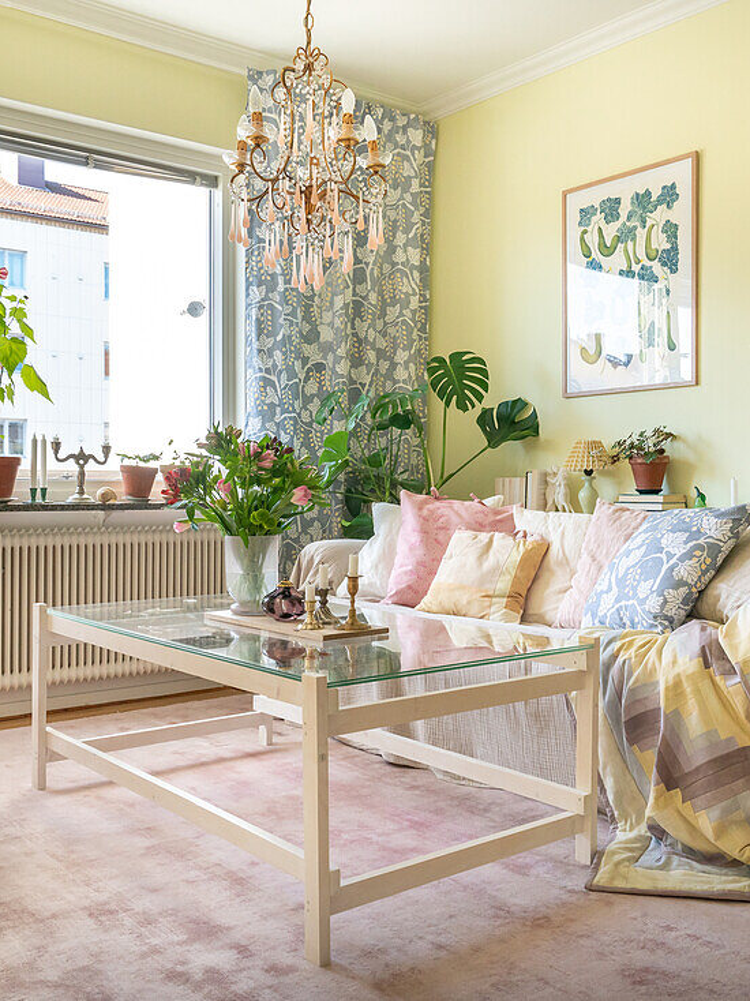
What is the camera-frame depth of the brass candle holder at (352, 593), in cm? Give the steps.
Edge pixels: (354, 568), (344, 630)
Real size parallel to the image plane ≈ 15.8 cm
Size in pixels = √((354 − 344)² + (630 − 568)²) = 63 px
Focal length ≈ 980 px
Depth = focal length × real size / size in pixels = 980 × 15.8 / 63 = 245.8 cm
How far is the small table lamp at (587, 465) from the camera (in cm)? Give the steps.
Edge pixels: (599, 440), (578, 510)
Real size parallel to the image plane ≈ 30.3 cm
Size in pixels = √((599 − 578)² + (510 − 440)²) = 73 px
Depth = focal length × real size / size in pixels = 980 × 30.3 / 73 = 406.8 cm
